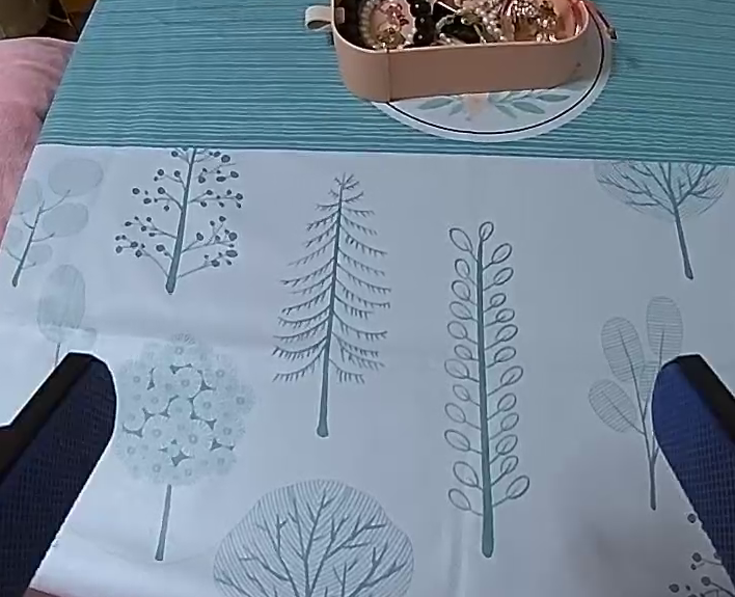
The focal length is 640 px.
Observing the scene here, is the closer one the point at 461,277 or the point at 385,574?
the point at 385,574

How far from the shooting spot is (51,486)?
9.1cm

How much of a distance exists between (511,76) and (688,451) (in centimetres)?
36.0

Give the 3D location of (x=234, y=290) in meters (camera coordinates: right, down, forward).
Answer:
(-0.080, -0.004, 0.379)

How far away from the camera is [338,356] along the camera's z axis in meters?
0.358

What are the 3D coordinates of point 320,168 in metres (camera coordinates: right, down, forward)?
(-0.031, -0.083, 0.407)

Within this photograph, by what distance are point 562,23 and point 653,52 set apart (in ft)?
0.254

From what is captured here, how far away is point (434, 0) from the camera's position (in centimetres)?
45.8

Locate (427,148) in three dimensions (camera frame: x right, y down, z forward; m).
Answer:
(0.039, -0.097, 0.409)

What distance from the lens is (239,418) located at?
34.8 centimetres

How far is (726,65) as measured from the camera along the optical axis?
42.1 centimetres

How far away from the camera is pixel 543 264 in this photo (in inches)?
14.61

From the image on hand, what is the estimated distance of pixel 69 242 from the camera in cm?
39.9

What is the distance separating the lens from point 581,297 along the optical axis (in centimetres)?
36.0

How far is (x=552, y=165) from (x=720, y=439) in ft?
1.096

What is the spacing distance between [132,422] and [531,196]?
277 mm

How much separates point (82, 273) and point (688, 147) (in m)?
0.418

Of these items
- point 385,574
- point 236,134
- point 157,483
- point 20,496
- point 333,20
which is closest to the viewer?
point 20,496

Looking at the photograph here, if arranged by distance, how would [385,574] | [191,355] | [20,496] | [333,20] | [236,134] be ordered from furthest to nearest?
[236,134], [333,20], [191,355], [385,574], [20,496]

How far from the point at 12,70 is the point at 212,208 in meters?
0.462

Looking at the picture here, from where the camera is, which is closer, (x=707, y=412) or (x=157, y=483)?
(x=707, y=412)

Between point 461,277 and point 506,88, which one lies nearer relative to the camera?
point 461,277

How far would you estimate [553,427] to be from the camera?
33.3 cm
